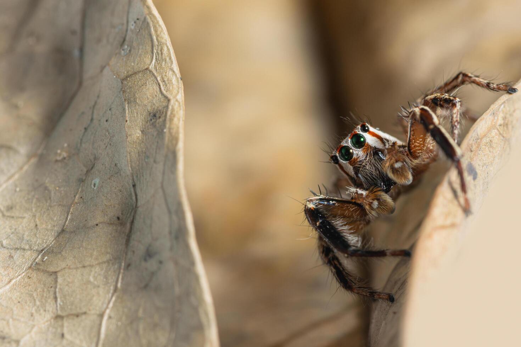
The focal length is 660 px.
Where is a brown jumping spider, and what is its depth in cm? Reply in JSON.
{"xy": [385, 177], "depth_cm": 3.5}
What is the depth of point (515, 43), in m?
0.034
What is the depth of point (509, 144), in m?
0.028
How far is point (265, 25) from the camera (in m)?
0.042
